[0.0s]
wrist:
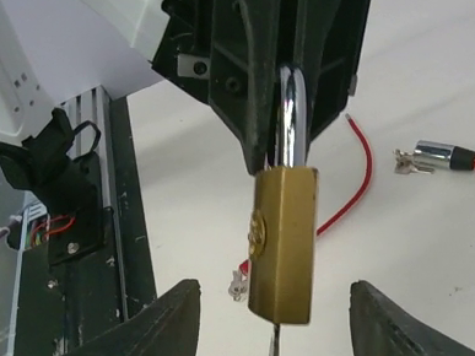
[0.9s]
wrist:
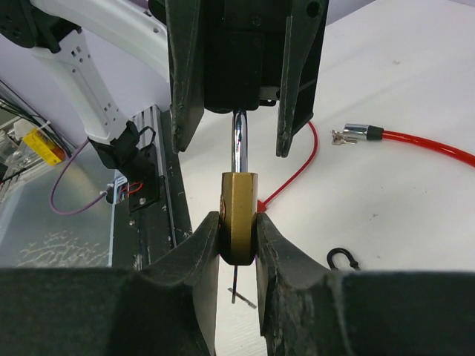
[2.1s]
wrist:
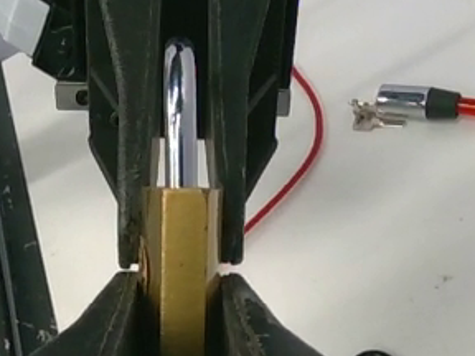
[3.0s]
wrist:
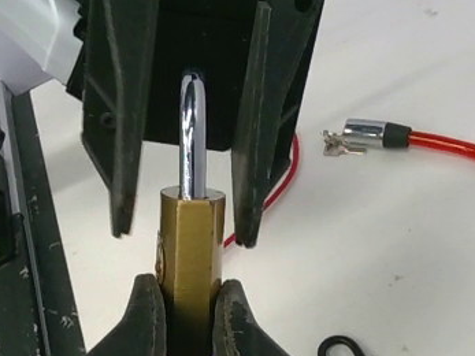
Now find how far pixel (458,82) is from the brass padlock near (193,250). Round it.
51 centimeters

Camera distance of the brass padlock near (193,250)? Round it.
13 centimeters

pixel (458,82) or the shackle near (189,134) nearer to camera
the shackle near (189,134)

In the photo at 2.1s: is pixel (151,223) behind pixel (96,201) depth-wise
no

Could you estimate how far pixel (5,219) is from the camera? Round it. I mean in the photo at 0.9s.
77 centimeters

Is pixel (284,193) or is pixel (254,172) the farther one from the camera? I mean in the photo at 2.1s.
pixel (284,193)

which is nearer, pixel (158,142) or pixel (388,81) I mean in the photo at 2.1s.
pixel (158,142)

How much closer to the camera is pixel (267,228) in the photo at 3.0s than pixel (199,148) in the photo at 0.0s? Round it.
16 centimeters

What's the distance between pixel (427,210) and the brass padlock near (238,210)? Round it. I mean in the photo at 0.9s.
35 centimeters

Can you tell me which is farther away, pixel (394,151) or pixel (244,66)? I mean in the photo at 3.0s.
pixel (394,151)

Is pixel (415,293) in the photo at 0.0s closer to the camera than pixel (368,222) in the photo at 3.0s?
yes

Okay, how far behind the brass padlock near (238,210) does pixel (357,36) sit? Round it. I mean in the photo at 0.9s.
57 centimeters

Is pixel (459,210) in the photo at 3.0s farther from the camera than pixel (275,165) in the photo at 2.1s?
no

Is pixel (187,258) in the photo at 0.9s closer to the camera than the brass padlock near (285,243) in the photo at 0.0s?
yes

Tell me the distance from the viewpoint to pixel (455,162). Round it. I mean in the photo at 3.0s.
49 centimeters

